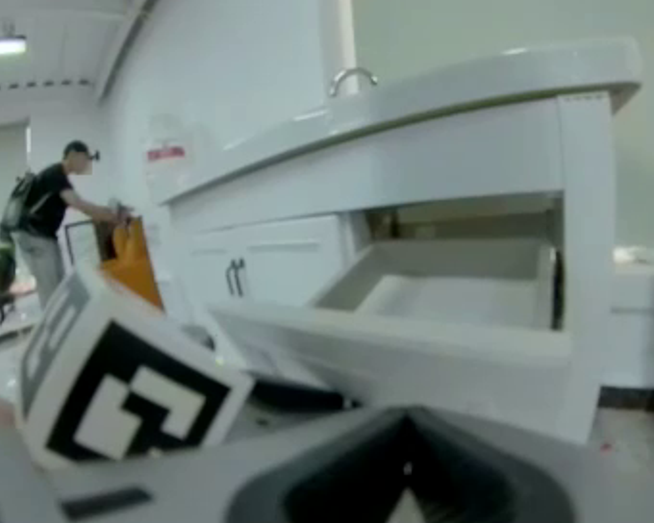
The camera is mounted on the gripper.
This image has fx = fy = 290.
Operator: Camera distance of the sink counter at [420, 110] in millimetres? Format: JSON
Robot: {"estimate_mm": 283}
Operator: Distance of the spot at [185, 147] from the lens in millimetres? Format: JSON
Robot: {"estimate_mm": 1580}
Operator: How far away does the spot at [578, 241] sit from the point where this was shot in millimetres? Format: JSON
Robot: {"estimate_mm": 211}
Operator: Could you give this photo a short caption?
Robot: Robot's view of a white cabinet
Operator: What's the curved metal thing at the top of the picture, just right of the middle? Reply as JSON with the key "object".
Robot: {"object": "faucet"}
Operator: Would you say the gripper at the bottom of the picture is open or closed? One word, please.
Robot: Closed
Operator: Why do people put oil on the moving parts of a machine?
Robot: Oil reduces friction, so the parts move smoothly and wear out more slowly.
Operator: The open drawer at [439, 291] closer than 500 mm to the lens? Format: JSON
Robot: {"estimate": true}
